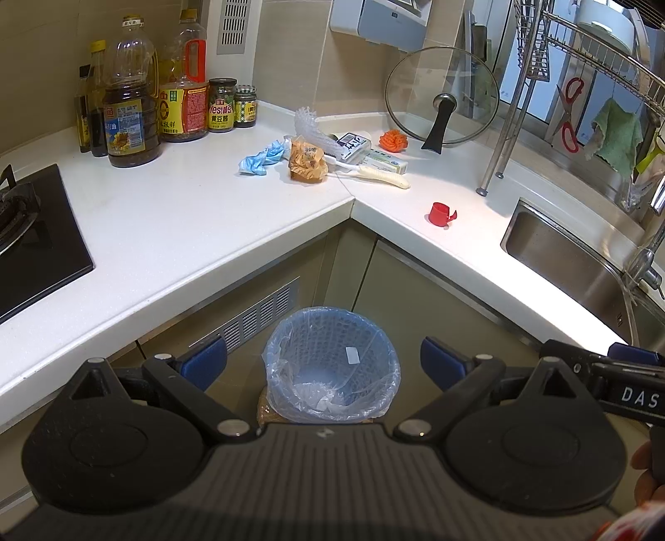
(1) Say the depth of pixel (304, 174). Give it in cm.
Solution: The camera is 48.4 cm from pixel (304, 174).
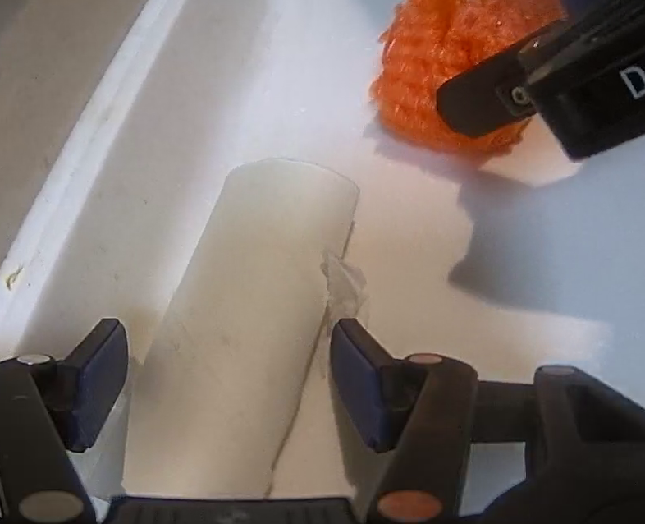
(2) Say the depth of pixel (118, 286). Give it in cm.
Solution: The camera is 18.4 cm from pixel (118, 286).
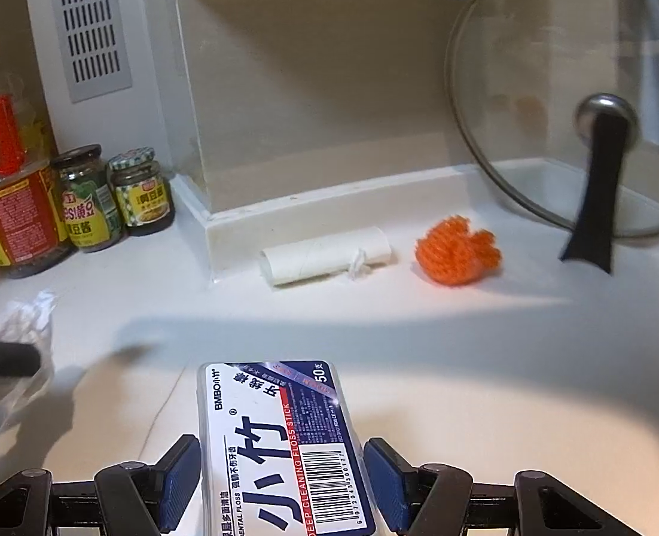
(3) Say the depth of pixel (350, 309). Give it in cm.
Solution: The camera is 35.6 cm from pixel (350, 309).
